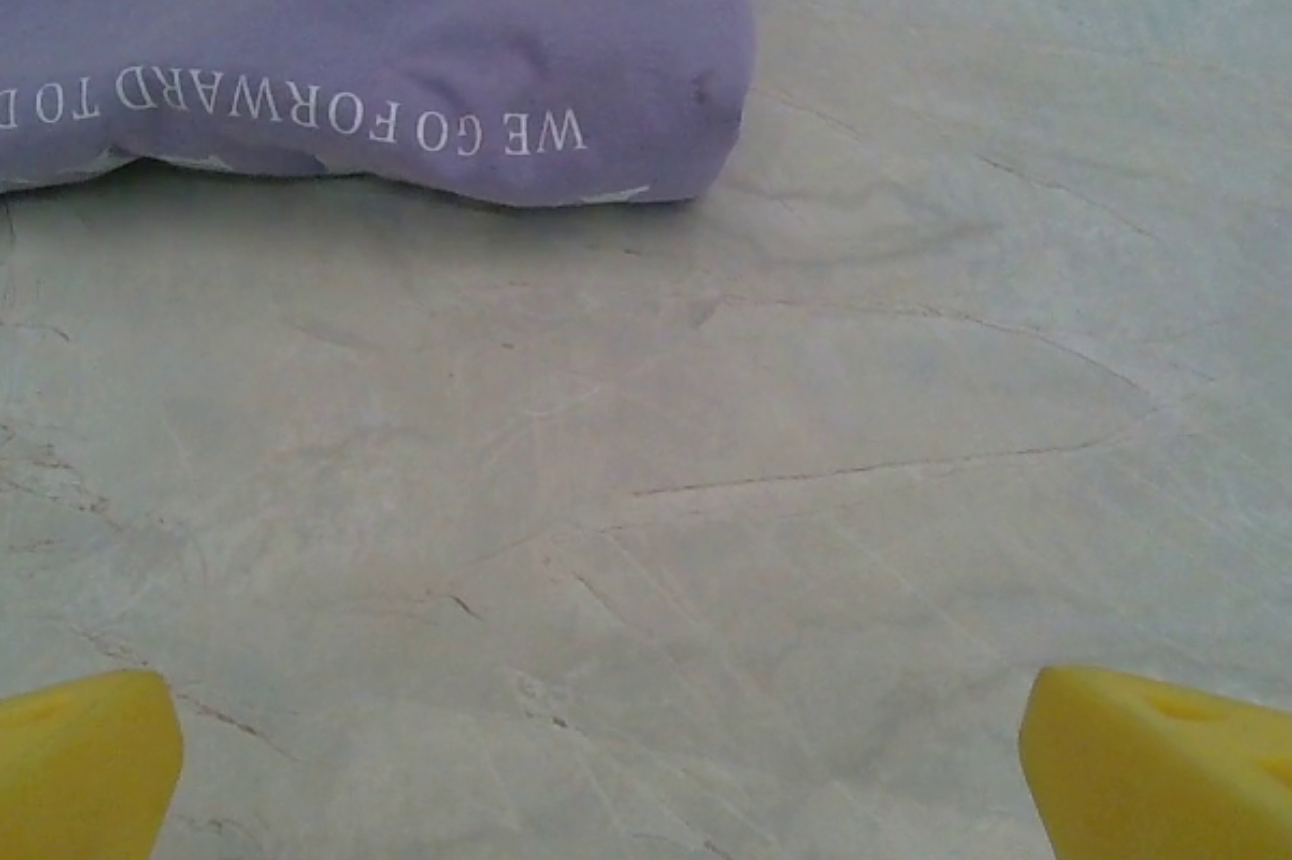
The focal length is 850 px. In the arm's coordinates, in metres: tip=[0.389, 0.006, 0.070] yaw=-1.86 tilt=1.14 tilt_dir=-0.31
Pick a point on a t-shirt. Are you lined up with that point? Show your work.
T-shirt: pixel (325, 9)
Where the gripper would land, going straight down: (585, 827)
Offset right in the image ≈ -0.064 m
Offset up in the image ≈ 0.168 m
Image right, in the arm's axes = (cos(yaw), sin(yaw)) = (cos(-1.86), sin(-1.86)) = (-0.285, -0.958)
Image up, in the arm's axes = (-sin(yaw), cos(yaw)) = (0.958, -0.285)
Move = offset right · image right + offset up · image up = -0.064 · (-0.285, -0.958) + 0.168 · (0.958, -0.285) = (0.179, 0.013) m
Goal = tip + move = (0.389, 0.006) + (0.179, 0.013) = (0.568, 0.019) m
Distance to move = √(0.179² + 0.013²) = 0.179 m
Lined up (within 0.02 m)? 0.179 ≥ 0.02, so no
